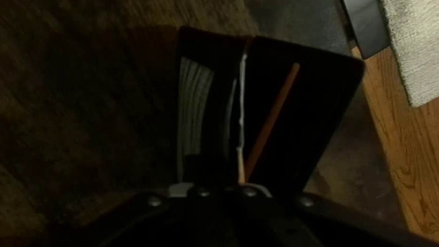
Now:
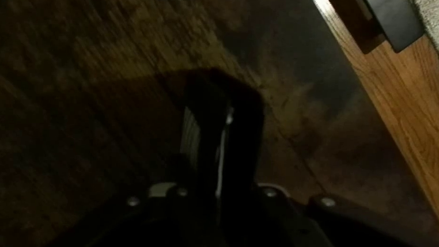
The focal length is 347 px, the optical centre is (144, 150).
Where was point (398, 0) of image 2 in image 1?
[371, 11]
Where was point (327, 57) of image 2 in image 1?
[332, 36]
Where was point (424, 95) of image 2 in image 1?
[380, 102]
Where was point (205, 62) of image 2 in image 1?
[231, 25]
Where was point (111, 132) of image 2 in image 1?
[139, 77]
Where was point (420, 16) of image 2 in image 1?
[388, 28]
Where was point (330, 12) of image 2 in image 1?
hidden
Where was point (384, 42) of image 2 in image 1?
[355, 47]
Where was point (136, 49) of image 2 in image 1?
[173, 4]
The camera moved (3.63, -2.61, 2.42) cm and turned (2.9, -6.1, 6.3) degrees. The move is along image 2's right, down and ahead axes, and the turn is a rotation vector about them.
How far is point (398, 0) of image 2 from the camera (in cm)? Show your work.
Match in image 1: (371, 11)
Lens distortion: small
With the camera's turn undone = (371, 11) rotated by (-2.9, 6.1, -6.3) degrees = (405, -6)
Shift in x = 405 - 398 = 7 px, too small to triangulate
Estimated depth ≈ 84.6 cm
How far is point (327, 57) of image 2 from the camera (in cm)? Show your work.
Match in image 1: (332, 36)
Lens distortion: small
With the camera's turn undone = (332, 36) rotated by (-2.9, 6.1, -6.3) degrees = (365, 26)
Shift in x = 365 - 327 = 38 px
Pixels from centre = 365 - 144 = 221 px
Depth = (focal length · move right - pixels from centre · move ahead) / shift = (347 · 3.63 - 221 · 2.42) / 38 = (1259.61 - 534.82) / 38 = 724.79 / 38 = 19.1 cm
